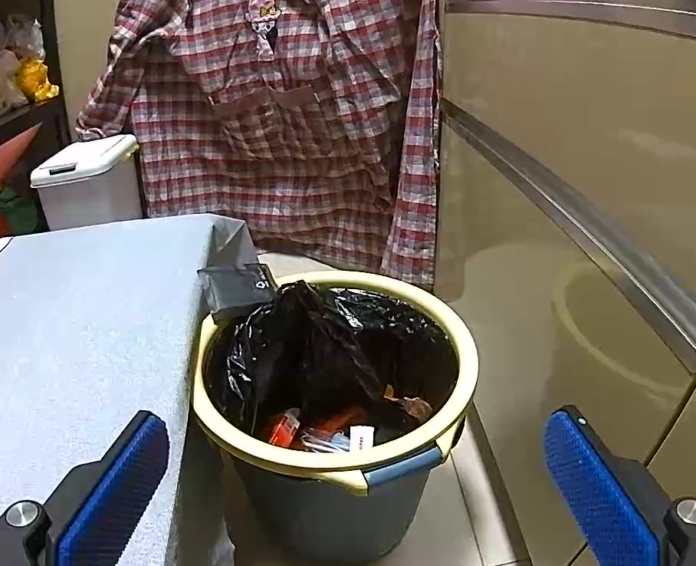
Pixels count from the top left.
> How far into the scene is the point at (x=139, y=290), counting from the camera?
About 48.4 centimeters.
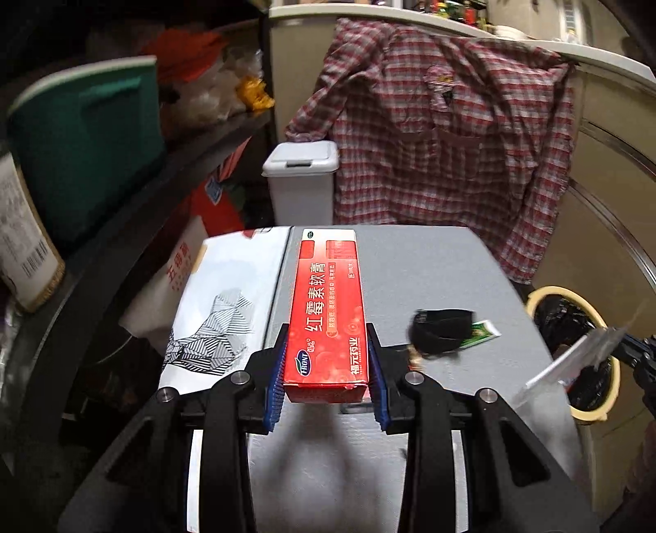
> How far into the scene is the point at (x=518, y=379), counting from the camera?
About 21.1 centimeters.
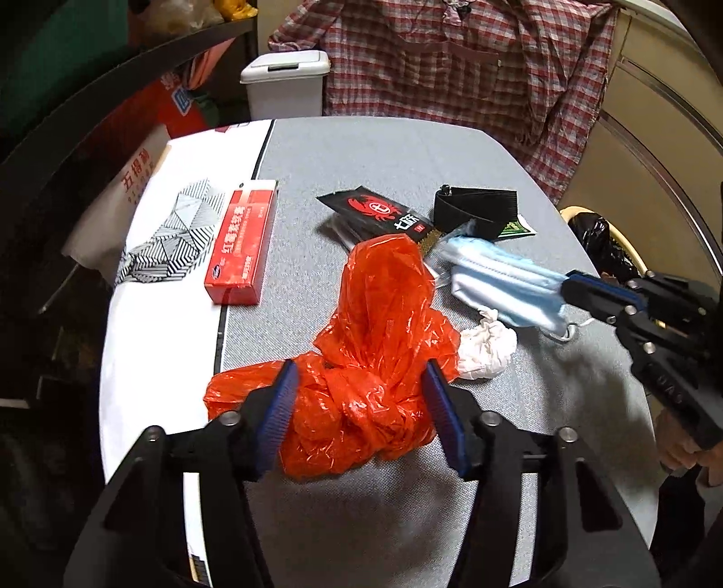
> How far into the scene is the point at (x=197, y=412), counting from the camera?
About 13.4 centimeters.
